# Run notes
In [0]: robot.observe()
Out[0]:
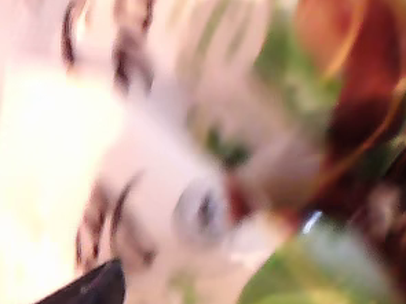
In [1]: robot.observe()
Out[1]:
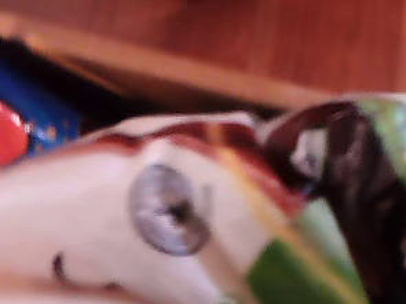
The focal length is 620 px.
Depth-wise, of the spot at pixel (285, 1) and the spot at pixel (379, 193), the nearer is the spot at pixel (379, 193).
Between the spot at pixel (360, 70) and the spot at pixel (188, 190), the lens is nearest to the spot at pixel (188, 190).
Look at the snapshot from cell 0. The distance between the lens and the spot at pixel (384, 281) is 13.7cm.
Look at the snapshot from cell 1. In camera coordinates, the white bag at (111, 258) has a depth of 9.1cm.
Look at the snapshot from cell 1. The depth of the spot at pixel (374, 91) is 18.2cm.
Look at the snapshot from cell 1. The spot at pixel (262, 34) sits 19.4cm from the camera.
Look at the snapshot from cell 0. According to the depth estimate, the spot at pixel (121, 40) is 16.2cm from the camera.
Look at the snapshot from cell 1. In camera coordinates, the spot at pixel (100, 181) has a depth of 9.0cm.
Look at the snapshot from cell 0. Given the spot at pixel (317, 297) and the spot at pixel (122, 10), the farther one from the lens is the spot at pixel (122, 10).
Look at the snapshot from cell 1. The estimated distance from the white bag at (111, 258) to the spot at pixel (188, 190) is 1.5cm.
